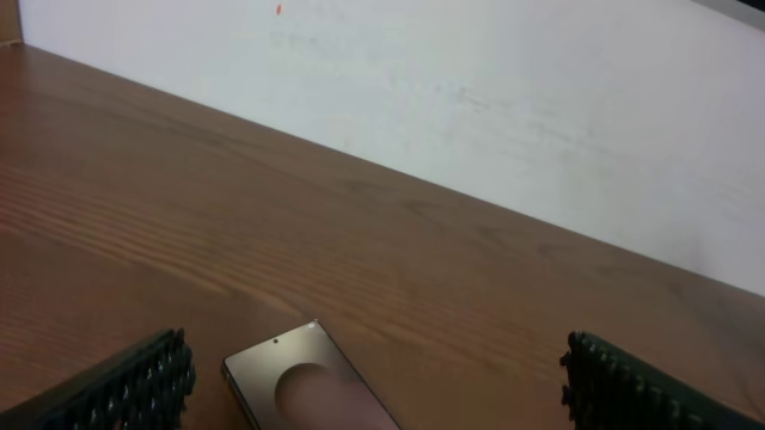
What distance along the pointing axis separates the jaws from the phone at <299, 386>? I need it in centimeters. Number only. -> 10.9
Is the phone at <299, 386> right of the gripper or left of it? -> left
